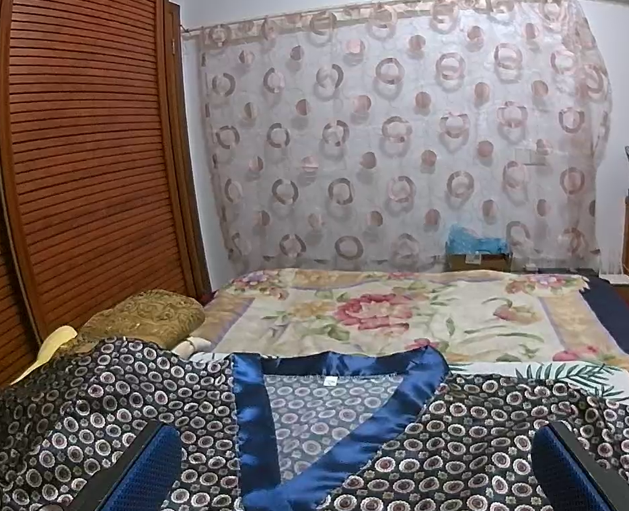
In this image, the depth of the bed seen at (616, 313) is roughly 111 cm.
In the depth comparison of the surface at (140, 22) and the circle-print curtain seen at (401, 131), the closer one is the surface at (140, 22).
For the surface at (321, 194) versus the surface at (558, 145), closer to the camera is the surface at (558, 145).
The range from the camera to the surface at (253, 28) is 222 cm.
The surface at (506, 21) has a depth from the camera of 184 cm.
As the crow flies, the circle-print curtain seen at (401, 131) to the surface at (253, 28) is 106 cm.
